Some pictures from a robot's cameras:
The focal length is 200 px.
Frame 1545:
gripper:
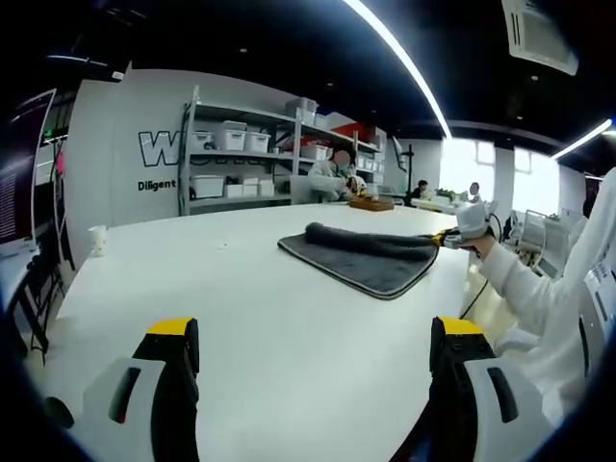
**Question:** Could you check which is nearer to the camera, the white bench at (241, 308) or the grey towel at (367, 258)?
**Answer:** The white bench

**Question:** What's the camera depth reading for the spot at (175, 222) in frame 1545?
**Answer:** 825 mm

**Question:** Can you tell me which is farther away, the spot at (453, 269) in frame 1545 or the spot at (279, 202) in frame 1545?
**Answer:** The spot at (279, 202) in frame 1545

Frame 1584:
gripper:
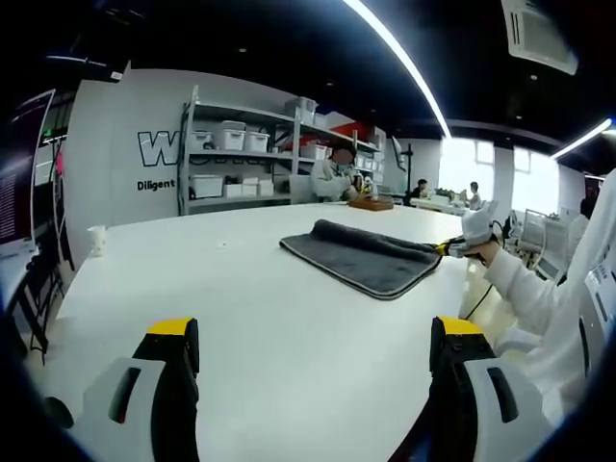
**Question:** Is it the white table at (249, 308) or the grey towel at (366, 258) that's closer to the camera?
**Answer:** The white table

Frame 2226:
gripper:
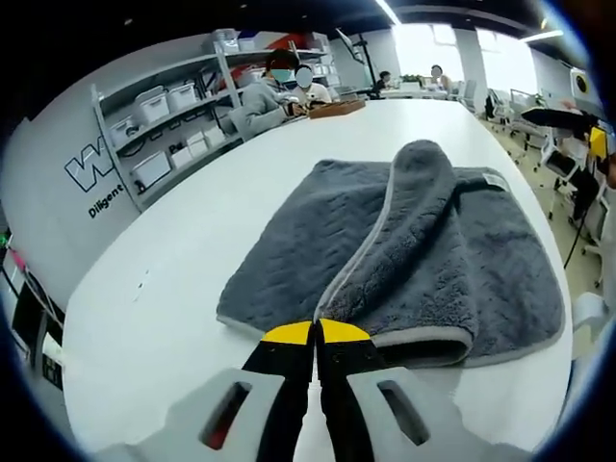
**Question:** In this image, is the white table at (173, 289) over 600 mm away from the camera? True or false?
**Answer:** False

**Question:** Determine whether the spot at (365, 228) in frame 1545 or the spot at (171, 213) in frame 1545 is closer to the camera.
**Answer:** The spot at (365, 228) in frame 1545

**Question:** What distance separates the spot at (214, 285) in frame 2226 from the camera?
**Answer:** 230 mm

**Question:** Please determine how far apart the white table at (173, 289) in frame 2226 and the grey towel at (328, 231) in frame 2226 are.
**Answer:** 240 mm

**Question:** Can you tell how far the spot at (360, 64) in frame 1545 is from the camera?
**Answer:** 2393 mm

